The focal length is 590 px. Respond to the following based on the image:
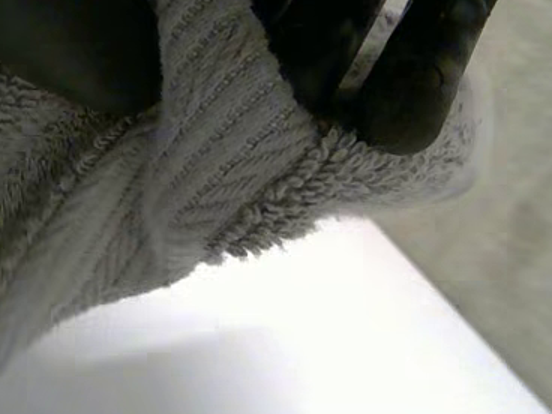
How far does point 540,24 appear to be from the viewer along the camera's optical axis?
55.5 centimetres

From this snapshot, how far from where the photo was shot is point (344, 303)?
0.490m

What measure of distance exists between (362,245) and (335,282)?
9.3 cm

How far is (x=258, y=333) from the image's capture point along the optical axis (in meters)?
0.397

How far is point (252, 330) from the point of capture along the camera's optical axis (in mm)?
396

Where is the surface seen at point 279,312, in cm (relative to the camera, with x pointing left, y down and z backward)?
(-0.2, 7.4, -42.9)

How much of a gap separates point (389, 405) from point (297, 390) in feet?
0.267

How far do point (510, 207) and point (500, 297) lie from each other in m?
0.085

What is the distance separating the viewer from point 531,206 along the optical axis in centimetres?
56.7

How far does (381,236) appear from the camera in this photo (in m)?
0.635

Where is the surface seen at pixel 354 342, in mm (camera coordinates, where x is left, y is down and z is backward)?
(-57, 100, -456)

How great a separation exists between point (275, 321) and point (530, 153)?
30.4 centimetres

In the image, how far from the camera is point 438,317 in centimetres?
57.4

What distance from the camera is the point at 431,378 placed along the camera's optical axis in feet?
1.589

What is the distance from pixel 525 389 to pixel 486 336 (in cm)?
5.3

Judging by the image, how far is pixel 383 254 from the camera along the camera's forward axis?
1.979 feet

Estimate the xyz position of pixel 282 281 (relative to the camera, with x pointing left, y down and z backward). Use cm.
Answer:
(-0.4, 5.6, -46.2)
